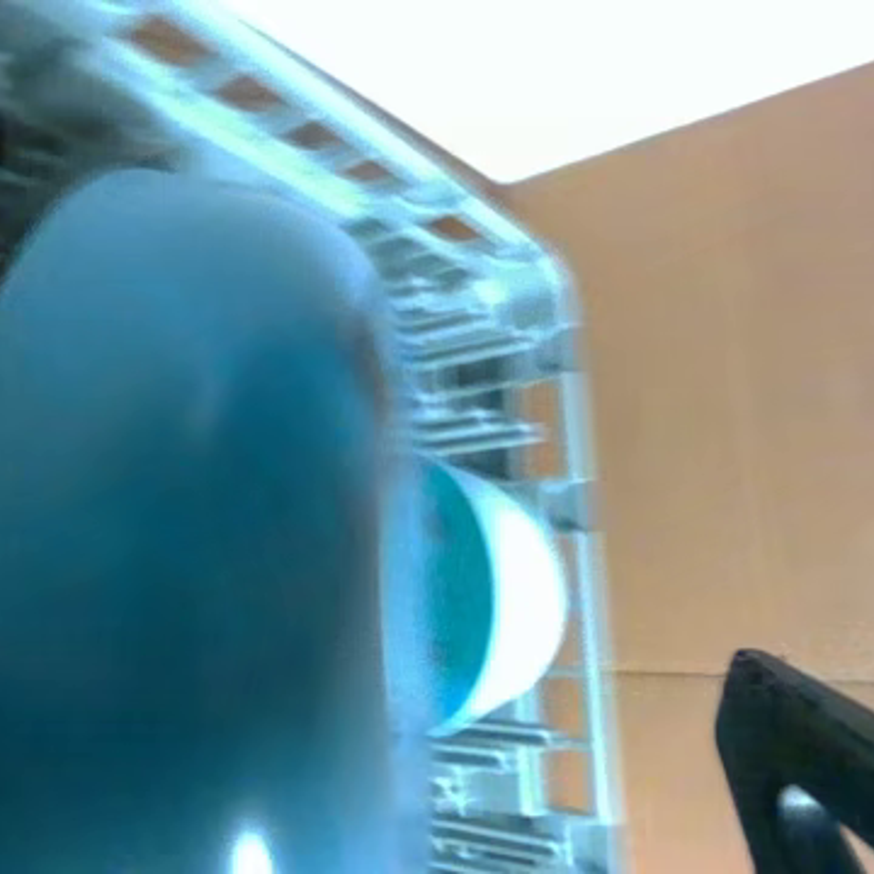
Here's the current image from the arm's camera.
### how far left-right is the dishwasher rack at pixel 545,416 relative to the hand
Answer in mm. Answer in JSON. Count right as positive.
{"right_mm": 132}

### In the direction the gripper is pointing, how far off is the dishwasher rack at pixel 545,416? Answer in mm. Answer in JSON.
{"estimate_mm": 377}

